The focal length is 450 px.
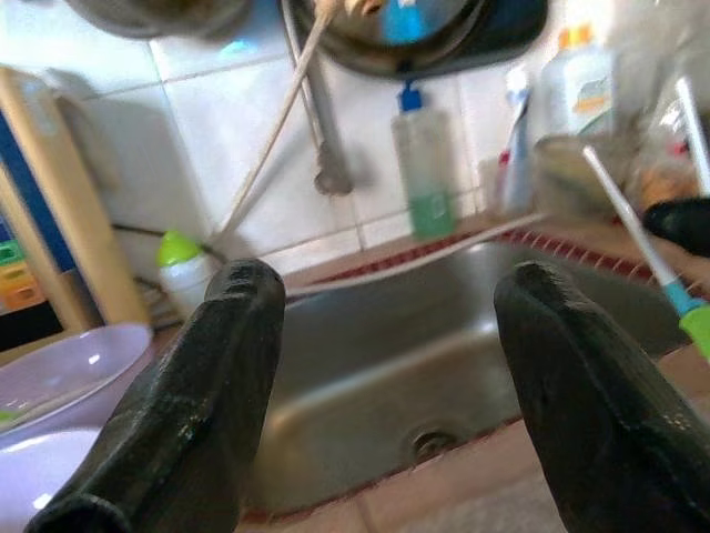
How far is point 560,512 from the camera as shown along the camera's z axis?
0.075 metres

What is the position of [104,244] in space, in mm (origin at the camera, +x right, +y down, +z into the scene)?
(-256, -21, 451)

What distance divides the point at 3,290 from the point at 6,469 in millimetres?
211

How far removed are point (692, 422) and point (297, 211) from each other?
1.909 ft

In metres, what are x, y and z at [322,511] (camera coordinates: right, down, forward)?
(-0.019, 0.132, 0.240)

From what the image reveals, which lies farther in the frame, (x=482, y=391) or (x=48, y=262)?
(x=482, y=391)

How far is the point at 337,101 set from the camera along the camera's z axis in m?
0.600

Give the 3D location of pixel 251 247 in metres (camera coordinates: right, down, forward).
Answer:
(-0.145, -0.026, 0.608)

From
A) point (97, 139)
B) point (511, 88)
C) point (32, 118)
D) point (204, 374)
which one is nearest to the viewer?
point (204, 374)

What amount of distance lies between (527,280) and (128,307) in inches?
17.90

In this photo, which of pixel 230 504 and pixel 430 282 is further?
pixel 430 282

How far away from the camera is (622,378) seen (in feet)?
0.202

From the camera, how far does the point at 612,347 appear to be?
0.066m

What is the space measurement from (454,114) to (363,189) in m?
0.175

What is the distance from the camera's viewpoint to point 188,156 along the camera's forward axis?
561 mm

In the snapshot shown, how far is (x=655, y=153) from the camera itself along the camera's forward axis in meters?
0.475

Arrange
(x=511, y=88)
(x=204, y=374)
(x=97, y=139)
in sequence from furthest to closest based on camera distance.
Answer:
1. (x=511, y=88)
2. (x=97, y=139)
3. (x=204, y=374)

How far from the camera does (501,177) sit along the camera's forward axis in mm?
617

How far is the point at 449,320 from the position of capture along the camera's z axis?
2.018 feet

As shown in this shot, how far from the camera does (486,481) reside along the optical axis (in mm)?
230

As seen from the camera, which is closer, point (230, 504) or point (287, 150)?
point (230, 504)

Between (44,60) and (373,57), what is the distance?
0.375 meters

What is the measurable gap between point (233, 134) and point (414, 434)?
429 millimetres
